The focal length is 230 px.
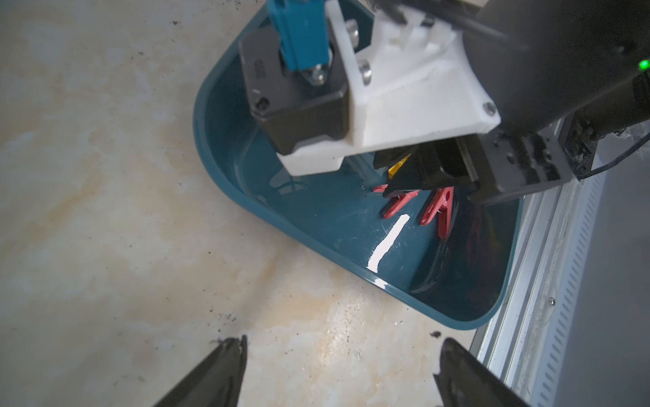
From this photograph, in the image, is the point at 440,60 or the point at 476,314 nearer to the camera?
the point at 440,60

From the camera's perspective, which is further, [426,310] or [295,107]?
[426,310]

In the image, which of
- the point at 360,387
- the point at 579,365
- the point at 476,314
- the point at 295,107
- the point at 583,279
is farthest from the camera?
the point at 583,279

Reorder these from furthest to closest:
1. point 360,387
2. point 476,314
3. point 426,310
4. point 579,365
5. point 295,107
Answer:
point 579,365 → point 360,387 → point 476,314 → point 426,310 → point 295,107

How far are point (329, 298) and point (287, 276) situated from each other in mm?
40

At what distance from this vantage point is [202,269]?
0.524ft

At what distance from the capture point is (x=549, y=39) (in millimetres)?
69

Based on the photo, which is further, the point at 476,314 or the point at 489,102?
the point at 476,314

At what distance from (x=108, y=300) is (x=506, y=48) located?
0.23m

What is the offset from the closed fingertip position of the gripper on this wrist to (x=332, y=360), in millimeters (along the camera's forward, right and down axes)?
(88, 1, 60)

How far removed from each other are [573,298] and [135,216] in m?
0.50

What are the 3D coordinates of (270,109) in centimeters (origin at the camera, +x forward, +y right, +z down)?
(7.0, -1.9, -3.0)

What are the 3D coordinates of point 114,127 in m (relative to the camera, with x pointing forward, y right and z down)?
(0.153, -0.146, -0.054)

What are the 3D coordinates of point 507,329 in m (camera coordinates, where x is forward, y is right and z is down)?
(0.256, 0.199, 0.122)

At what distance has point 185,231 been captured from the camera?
159mm

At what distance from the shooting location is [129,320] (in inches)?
5.60

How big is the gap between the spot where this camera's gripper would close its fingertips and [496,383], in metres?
0.06

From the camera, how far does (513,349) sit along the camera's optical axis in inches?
10.05

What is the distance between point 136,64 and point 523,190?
24.5 cm

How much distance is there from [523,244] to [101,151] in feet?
1.39

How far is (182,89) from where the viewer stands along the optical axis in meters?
0.17

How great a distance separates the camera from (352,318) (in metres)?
0.19

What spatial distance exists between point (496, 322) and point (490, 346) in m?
0.03

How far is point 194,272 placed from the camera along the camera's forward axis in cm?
15.8

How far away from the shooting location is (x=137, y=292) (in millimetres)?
145

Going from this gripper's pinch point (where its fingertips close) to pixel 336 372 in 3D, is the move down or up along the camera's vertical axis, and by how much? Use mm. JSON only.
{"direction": "down", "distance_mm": 69}

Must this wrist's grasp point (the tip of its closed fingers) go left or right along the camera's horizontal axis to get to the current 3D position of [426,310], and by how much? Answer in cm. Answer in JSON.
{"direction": "right", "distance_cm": 5.7}
